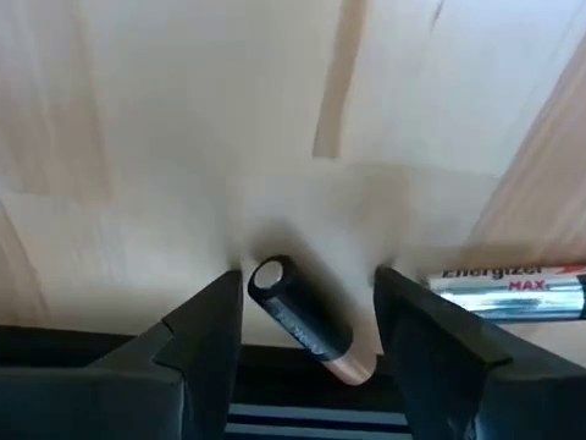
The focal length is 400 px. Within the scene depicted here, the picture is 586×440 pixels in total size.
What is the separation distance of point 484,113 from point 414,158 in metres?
0.015

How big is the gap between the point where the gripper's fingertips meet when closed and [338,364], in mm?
26

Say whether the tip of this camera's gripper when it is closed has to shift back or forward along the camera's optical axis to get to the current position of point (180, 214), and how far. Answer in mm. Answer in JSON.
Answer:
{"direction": "back", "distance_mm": 18}

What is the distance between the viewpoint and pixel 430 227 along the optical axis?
9.4 centimetres

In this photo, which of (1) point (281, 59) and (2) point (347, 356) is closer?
(1) point (281, 59)

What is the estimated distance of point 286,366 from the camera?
0.129m

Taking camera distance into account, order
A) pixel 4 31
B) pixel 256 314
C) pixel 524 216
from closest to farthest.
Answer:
pixel 4 31 → pixel 524 216 → pixel 256 314

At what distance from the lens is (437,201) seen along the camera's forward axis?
0.089 meters

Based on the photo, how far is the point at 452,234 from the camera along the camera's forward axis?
0.313 feet

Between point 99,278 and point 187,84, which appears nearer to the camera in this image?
point 187,84

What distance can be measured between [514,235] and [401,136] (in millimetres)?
41

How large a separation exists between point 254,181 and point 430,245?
0.046 m

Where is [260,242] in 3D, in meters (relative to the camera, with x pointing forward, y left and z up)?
(0.097, 0.008, -0.006)

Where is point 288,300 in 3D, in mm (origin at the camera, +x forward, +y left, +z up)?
(99, 1, -20)

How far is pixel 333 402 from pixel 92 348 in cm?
8.0

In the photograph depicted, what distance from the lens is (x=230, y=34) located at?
0.066 m

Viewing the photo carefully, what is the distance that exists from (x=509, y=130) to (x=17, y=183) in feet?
0.345

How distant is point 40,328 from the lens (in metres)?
0.121

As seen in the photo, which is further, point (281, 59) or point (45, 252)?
point (45, 252)

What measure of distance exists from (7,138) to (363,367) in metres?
0.112

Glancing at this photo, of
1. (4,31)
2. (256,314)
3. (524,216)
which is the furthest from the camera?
(256,314)

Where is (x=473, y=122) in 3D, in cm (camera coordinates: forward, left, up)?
(7.7, -3.4, 1.9)

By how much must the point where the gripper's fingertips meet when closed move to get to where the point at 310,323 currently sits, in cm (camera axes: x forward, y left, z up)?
(-0.5, 0.0, -0.8)

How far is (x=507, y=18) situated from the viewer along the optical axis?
65 mm

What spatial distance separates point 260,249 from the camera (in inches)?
3.89

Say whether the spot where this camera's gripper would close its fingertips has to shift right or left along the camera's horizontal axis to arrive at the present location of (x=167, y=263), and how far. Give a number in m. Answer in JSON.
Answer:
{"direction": "left", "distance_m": 0.037}

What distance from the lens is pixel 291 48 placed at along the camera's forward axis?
0.068m
